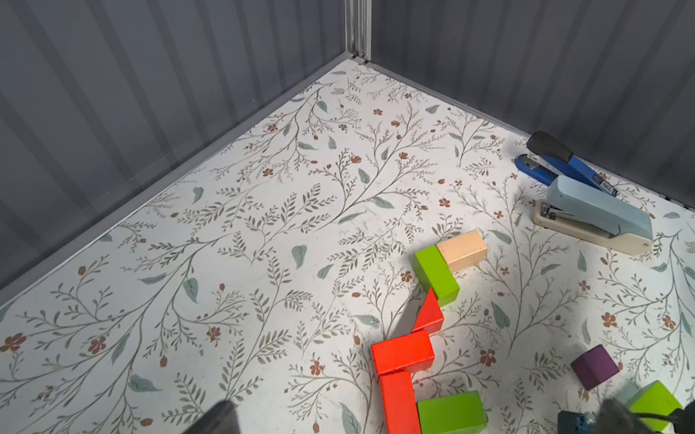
Next: the spot at (390, 38) or the spot at (431, 278), which is closer to the camera?
A) the spot at (431, 278)
B) the spot at (390, 38)
=> A
Relative to the camera, is the spot at (560, 386) farther off than the spot at (130, 0)?
A) Yes
B) No
=> B
Judging from the image, how far is the spot at (560, 386) from the spot at (130, 0)?
A) 605 mm
B) 1829 mm
C) 1051 mm
=> A
From the spot at (154, 289), how far is the spot at (431, 278)?
A) 306 mm
B) 642 mm
=> A
the depth at the spot at (154, 289)?
A) 1330 mm
B) 448 mm
C) 260 mm
D) 772 mm
=> B
Camera-to-spot at (490, 283) range?
A) 132 mm
B) 289 mm
C) 428 mm
D) 195 mm
=> C
is the spot at (623, 65) further away than 200 mm from cam
A) Yes
B) No
=> A
